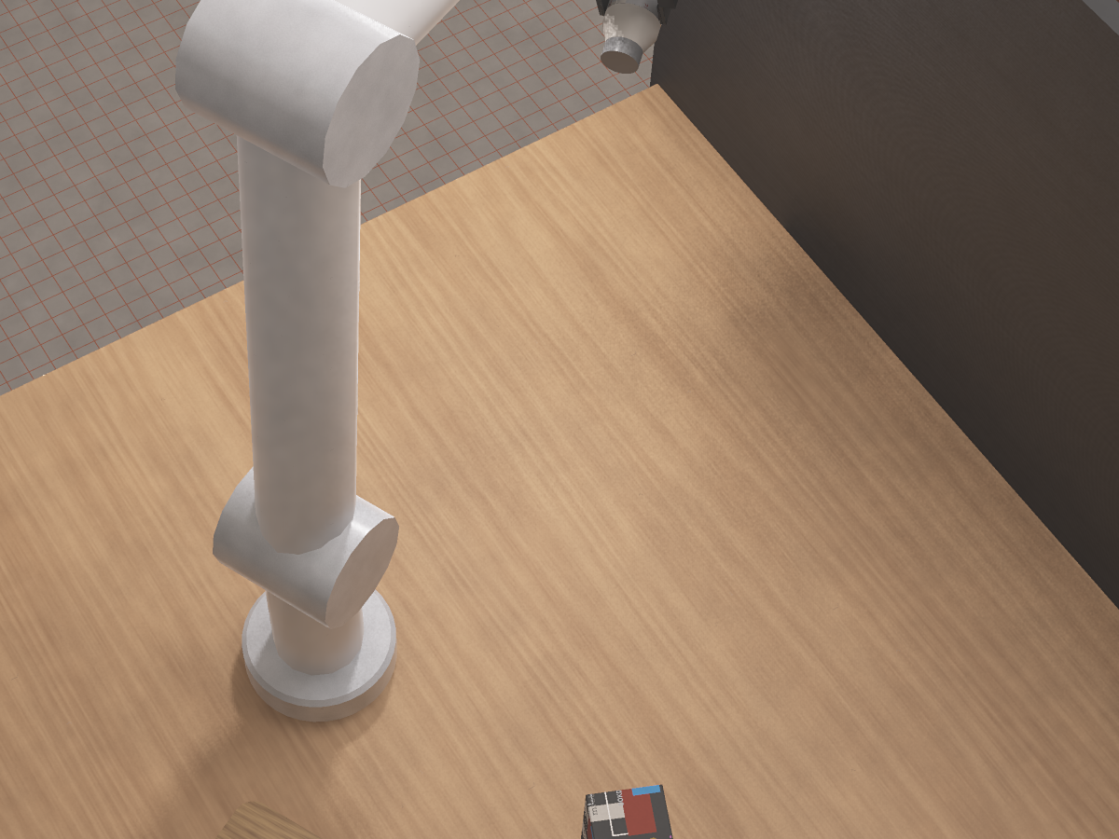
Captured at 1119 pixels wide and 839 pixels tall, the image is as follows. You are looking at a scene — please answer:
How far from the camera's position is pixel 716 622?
5.733 ft

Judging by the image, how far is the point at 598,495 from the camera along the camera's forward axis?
180.9 centimetres

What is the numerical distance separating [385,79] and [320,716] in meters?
0.659

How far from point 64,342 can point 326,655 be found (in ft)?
4.556

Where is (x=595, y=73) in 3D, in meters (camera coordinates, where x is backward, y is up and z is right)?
(-3.210, 0.522, 0.054)

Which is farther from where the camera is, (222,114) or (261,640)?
(261,640)

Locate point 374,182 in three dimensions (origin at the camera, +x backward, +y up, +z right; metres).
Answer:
(-3.081, 0.343, -0.268)

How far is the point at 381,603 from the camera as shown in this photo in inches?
67.19

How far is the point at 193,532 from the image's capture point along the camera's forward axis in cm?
177.6

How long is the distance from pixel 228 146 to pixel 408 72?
1.961 meters

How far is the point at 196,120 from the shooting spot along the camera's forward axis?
313.2 cm

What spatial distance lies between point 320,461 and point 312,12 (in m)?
0.370

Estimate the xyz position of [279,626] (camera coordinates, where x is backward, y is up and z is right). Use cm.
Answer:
(-162.5, -15.8, -21.4)

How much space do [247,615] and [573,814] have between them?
0.303 m

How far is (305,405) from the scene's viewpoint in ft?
4.521

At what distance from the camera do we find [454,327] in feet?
6.230

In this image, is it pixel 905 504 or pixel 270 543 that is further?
pixel 905 504

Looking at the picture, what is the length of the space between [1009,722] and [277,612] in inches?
23.24

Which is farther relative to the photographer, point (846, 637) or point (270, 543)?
point (846, 637)

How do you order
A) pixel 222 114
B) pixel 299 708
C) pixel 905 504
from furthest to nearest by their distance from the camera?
1. pixel 905 504
2. pixel 299 708
3. pixel 222 114

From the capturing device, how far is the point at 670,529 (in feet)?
5.886

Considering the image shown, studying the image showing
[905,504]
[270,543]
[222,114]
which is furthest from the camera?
[905,504]

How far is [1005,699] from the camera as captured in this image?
1.718 meters
